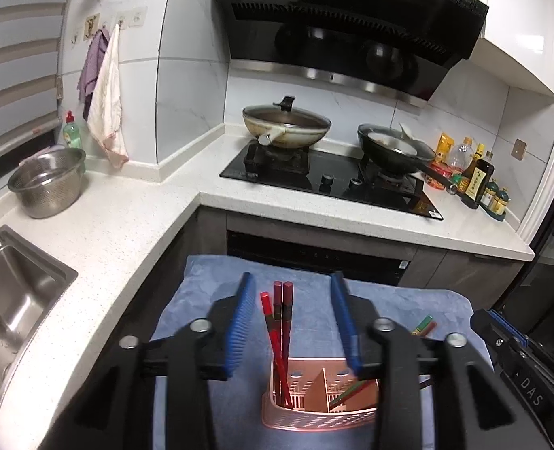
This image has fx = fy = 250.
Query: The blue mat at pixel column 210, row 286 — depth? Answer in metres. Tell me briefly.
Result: 0.478 metres, roughly.
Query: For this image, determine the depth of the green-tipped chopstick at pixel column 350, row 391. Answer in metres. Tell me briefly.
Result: About 0.256 metres.
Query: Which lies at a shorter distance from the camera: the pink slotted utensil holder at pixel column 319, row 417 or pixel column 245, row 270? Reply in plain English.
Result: The pink slotted utensil holder at pixel column 319, row 417, I think.
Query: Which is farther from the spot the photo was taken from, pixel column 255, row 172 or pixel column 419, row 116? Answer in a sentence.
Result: Pixel column 419, row 116 sits farther back.
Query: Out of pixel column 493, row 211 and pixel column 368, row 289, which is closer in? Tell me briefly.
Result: Looks like pixel column 368, row 289.
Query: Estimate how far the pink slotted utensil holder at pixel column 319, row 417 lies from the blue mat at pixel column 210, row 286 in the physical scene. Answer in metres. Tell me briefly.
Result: Estimated: 0.336 metres.
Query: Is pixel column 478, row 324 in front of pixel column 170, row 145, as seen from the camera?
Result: yes
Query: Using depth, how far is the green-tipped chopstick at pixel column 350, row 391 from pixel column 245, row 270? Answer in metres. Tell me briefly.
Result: Somewhere around 0.340 metres.
